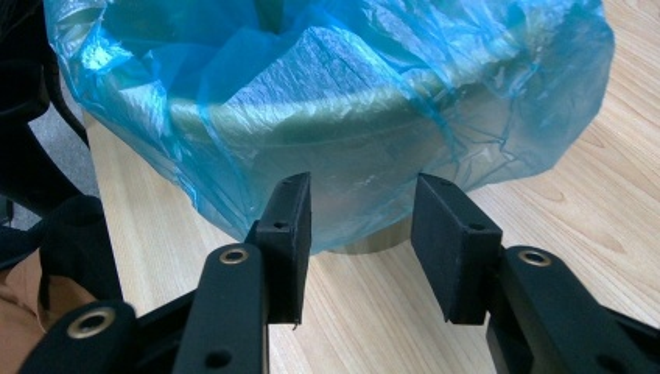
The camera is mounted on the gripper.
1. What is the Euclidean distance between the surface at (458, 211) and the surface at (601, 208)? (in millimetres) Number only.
252
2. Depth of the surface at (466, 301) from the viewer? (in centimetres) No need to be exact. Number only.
8
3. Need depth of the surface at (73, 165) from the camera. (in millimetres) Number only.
1282
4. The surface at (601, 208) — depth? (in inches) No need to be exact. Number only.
10
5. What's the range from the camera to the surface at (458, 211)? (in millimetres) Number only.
81
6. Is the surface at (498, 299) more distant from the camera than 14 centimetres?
nope
